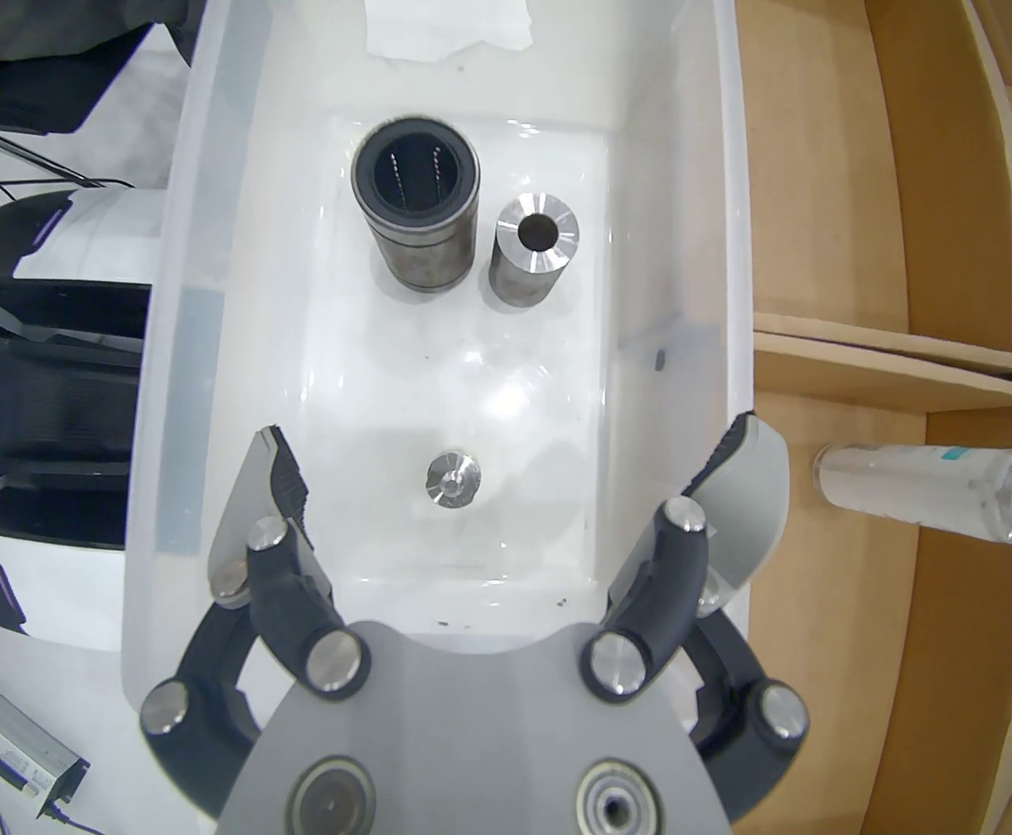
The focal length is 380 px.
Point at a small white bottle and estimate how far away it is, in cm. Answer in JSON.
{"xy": [866, 474], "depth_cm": 19.0}
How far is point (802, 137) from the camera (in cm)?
23.7
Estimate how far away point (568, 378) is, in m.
0.222
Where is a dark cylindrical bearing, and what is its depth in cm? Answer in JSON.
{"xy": [416, 175], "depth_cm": 17.2}
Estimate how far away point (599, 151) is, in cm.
22.9
